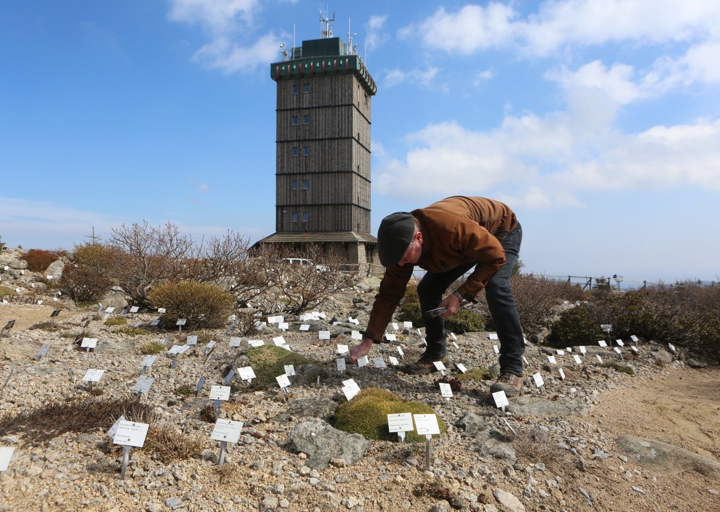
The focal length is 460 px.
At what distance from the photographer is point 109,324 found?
761 centimetres

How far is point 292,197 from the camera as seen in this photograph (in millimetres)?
32000

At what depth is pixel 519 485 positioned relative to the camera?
2.58 m

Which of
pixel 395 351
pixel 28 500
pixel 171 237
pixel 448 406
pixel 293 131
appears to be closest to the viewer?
pixel 28 500

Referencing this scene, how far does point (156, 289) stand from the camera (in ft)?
26.6

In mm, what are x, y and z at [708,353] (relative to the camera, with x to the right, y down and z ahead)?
(5536, 1554, 7344)

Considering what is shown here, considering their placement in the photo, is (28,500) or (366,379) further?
(366,379)

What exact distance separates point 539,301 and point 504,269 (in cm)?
597

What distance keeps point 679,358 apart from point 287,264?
25.0 feet

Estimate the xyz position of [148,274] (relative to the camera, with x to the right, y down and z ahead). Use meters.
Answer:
(-4.63, 0.41, 10.11)

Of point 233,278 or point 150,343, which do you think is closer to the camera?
point 150,343

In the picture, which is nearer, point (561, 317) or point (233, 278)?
point (561, 317)

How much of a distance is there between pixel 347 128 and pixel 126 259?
22808 millimetres

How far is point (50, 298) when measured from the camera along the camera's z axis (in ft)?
39.0

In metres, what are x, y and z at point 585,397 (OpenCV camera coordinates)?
(2.10, 1.32, 4.31)

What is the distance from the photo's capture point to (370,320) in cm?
415

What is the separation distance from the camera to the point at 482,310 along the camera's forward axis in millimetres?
10273

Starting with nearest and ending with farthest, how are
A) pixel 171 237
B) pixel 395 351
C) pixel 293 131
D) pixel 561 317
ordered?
pixel 395 351
pixel 561 317
pixel 171 237
pixel 293 131

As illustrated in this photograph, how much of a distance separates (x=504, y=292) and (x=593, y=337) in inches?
180

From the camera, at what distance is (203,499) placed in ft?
7.63

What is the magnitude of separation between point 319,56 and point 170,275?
25.8 m

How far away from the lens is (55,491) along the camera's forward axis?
2283 mm

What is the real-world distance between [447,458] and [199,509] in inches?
56.9
